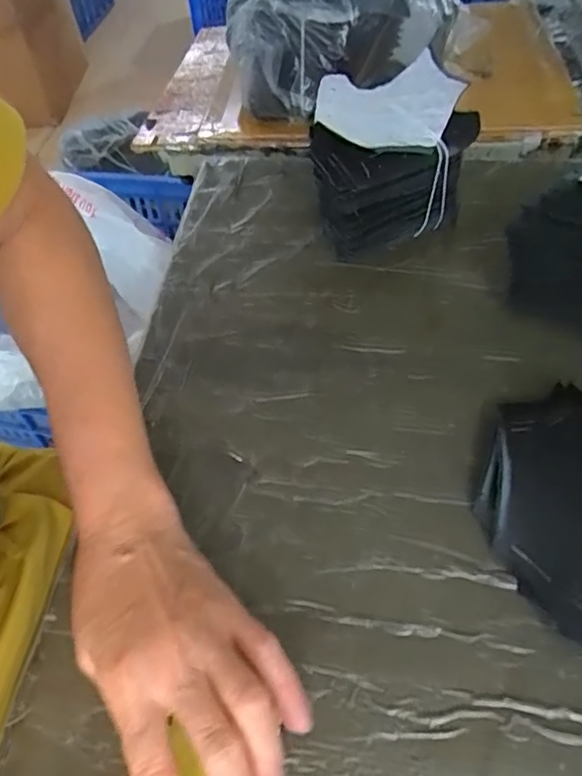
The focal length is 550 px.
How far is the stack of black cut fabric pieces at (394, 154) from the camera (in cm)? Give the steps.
Edges: (425, 49), (424, 234)
Real size ≈ 14.8 cm
Size in pixels = √((425 − 424)² + (234 − 49)²) = 185 px
Depth = focal length × real size / size in pixels = 550 × 14.8 / 185 = 44.0 cm
